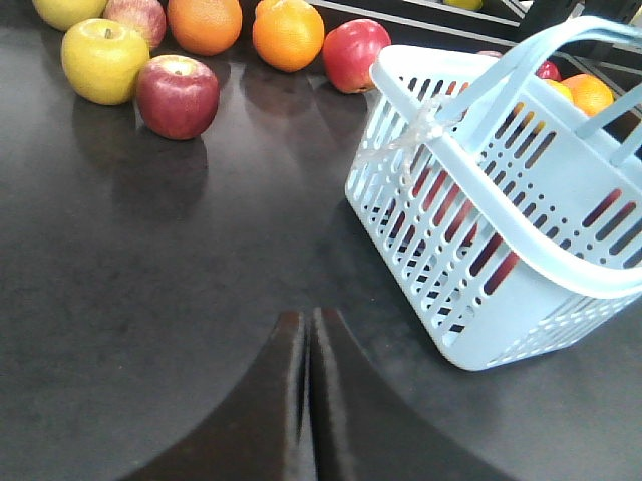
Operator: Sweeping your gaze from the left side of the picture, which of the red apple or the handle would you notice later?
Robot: the handle
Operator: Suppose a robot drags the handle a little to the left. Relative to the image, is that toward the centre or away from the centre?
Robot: toward the centre
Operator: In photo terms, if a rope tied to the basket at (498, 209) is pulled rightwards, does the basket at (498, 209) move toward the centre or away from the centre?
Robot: away from the centre
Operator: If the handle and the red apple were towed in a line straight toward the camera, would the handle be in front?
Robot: yes
